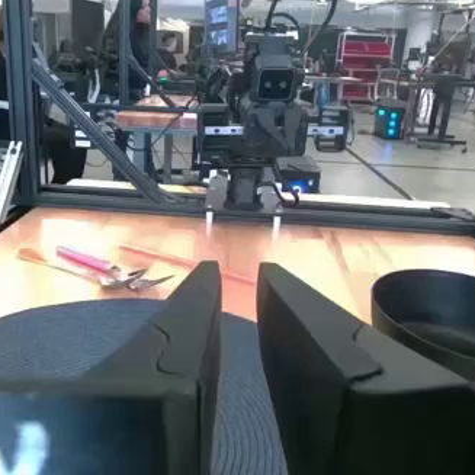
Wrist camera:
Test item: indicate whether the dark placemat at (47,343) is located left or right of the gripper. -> The side of the gripper that the dark placemat at (47,343) is on is the left.
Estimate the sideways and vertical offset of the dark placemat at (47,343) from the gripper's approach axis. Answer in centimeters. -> The sideways and vertical offset from the gripper's axis to the dark placemat at (47,343) is 14.1 cm left and 20.5 cm down.
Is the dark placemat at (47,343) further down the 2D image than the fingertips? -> Yes.
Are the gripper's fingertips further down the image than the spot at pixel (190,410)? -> No.
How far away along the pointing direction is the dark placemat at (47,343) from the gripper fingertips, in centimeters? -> Measured along the approach axis, the fingertips are short of the dark placemat at (47,343) by 25.4 cm.
